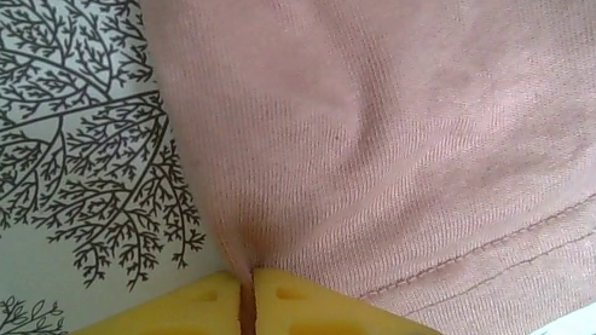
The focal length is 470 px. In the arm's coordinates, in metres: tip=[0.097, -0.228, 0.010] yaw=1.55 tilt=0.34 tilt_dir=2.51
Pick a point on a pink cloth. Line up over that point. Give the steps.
Pink cloth: pixel (383, 19)
Where the gripper would land: (246, 287)
Offset right in the picture ≈ 0.028 m
Offset up in the picture ≈ 0.053 m
Picture right, in the arm's axes = (cos(yaw), sin(yaw)) = (cos(1.55), sin(1.55)) = (0.021, 1.000)
Picture up, in the arm's axes = (-sin(yaw), cos(yaw)) = (-1.000, 0.021)
Move = offset right × picture right + offset up × picture up = 0.028 × (0.021, 1.000) + 0.053 × (-1.000, 0.021) = (-0.052, 0.029) m
New position = tip + move = (0.097, -0.228) + (-0.052, 0.029) = (0.045, -0.199) m
Distance to move = √((-0.052)² + 0.029²) = 0.060 m
Lined up already (within 0.02 m)? 0.060 ≥ 0.02, so no
